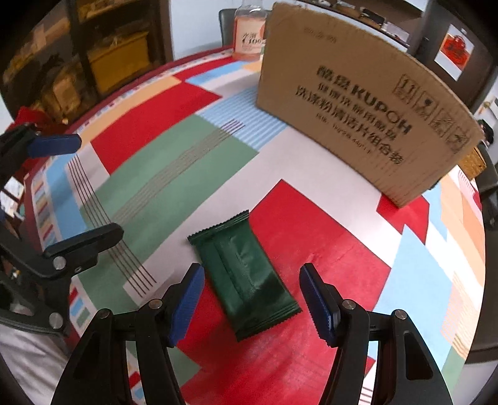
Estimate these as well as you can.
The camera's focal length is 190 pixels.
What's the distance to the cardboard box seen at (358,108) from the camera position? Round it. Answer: 0.14 m.
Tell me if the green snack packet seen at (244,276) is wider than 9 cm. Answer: No.
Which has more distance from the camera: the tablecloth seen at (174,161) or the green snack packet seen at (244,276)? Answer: It would be the tablecloth.
